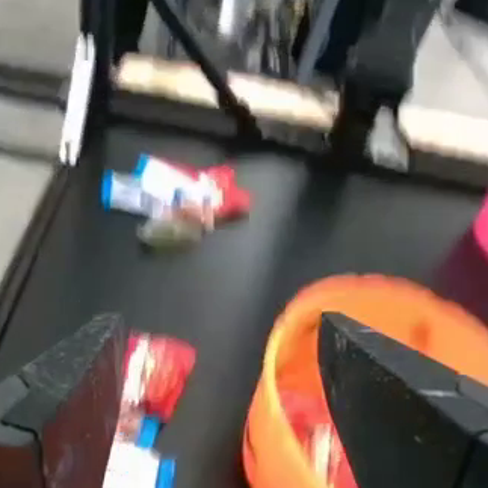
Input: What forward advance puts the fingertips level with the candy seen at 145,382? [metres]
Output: The candy seen at 145,382: 0.244 metres.
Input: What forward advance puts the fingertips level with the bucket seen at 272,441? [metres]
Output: The bucket seen at 272,441: 0.142 metres.
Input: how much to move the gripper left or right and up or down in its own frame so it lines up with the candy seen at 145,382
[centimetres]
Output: Move 3.5 centimetres left and 18.0 centimetres down.
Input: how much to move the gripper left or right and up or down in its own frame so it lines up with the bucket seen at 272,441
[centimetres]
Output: Shift 4.7 centimetres right and 15.1 centimetres down.
